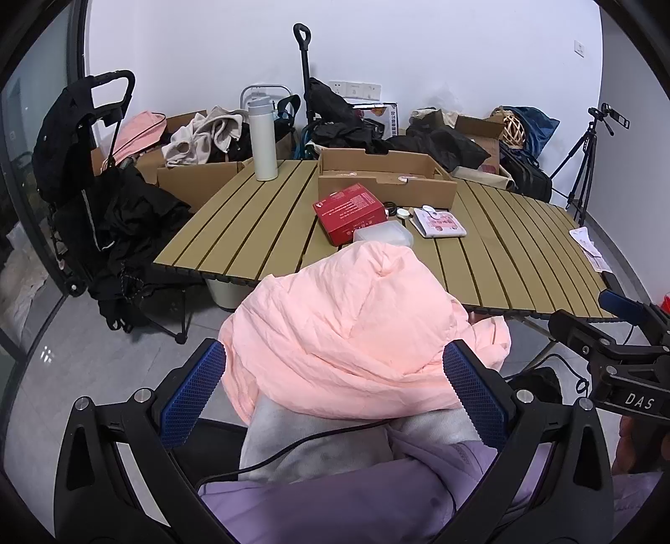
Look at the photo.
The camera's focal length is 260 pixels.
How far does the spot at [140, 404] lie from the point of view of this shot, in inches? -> 2.2
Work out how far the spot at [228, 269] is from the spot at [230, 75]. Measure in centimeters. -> 124.3
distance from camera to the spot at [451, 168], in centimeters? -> 71.7
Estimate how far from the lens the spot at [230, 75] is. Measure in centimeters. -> 101.2
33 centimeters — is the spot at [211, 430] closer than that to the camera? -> yes
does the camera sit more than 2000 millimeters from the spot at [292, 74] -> no
